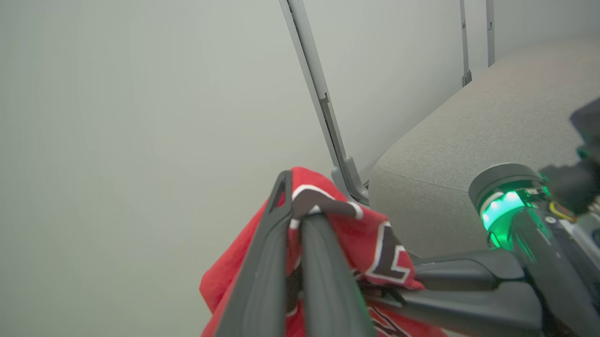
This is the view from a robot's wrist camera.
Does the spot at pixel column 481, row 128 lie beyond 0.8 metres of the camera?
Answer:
nope
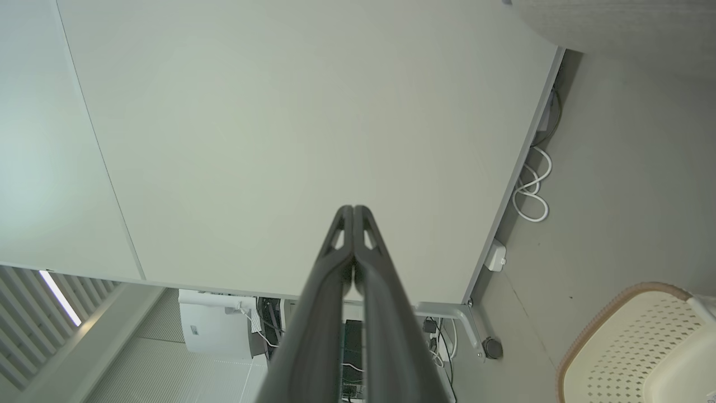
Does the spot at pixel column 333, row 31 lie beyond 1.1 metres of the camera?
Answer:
nope
